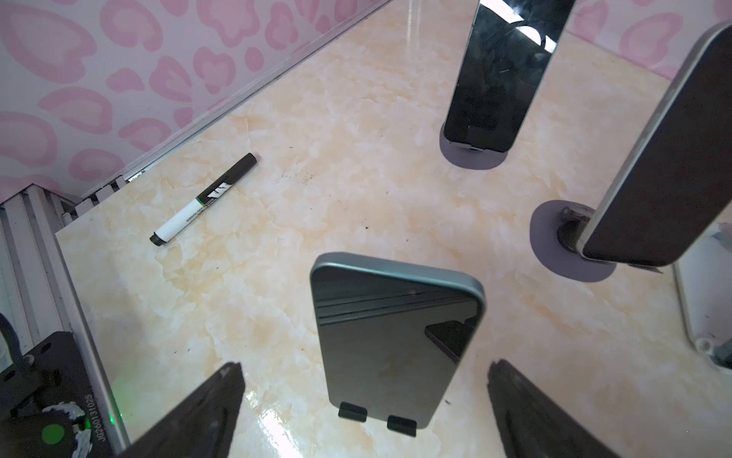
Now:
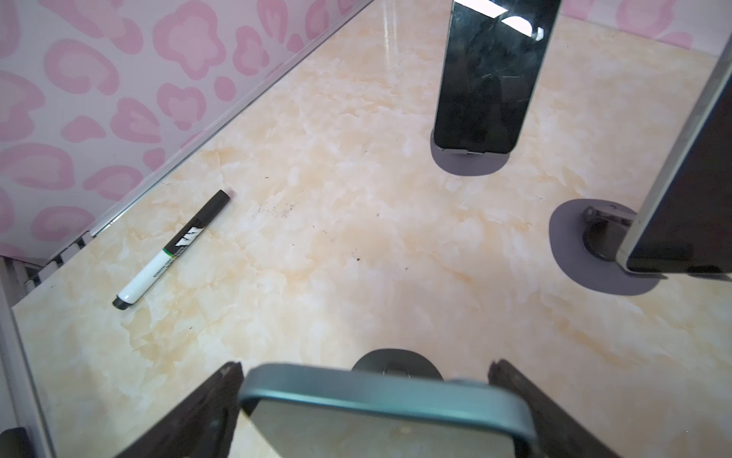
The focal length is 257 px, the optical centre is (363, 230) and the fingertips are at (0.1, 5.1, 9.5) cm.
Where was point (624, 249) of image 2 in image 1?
[582, 238]
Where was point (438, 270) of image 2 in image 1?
[433, 244]
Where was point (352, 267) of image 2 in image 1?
[361, 233]
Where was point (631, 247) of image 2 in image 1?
[587, 237]
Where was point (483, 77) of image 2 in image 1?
[491, 84]
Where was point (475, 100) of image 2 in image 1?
[483, 103]
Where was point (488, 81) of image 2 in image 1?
[495, 88]
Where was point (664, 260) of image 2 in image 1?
[610, 251]
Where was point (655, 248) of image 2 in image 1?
[605, 239]
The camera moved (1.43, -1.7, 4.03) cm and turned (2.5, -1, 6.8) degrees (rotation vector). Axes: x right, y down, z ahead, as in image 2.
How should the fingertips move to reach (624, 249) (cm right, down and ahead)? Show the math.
In image 1: (582, 238)
Lens distortion: small
Corrected for the turn = (582, 238) rotated by (-2.5, 1, -6.8) degrees = (590, 223)
Disparity in x = 590 - 624 = -34 px
Pixels from centre = 590 - 363 = 227 px
Depth = (focal length * move right - pixels from centre * move ahead) / disparity = (257 * 1.43 - 227 * 4.03) / (-34) = (367.51 - 914.81) / (-34) = -547.3 / (-34) = 16.1 cm
Right of the camera ~ 16.5 cm
Down from the camera ~ 1.1 cm
From the fingertips = (right, down, depth) - fingertips = (16.5, 1.1, 16.1) - (0.1, 5.1, 9.5) = (16.4, -4.0, 6.6) cm
Between the fingers? no
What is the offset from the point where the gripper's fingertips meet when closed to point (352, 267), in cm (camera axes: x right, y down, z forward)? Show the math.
In image 1: (361, 233)
Lens distortion: small, but non-square pixels can throw off triangulation
Estimated depth ~ 24.6 cm
Right of the camera ~ -1.0 cm
Down from the camera ~ 3.3 cm
From the fingertips = (right, down, depth) - fingertips = (-1.0, 3.3, 24.6) - (0.1, 5.1, 9.5) = (-1.1, -1.8, 15.1) cm
Between the fingers? no
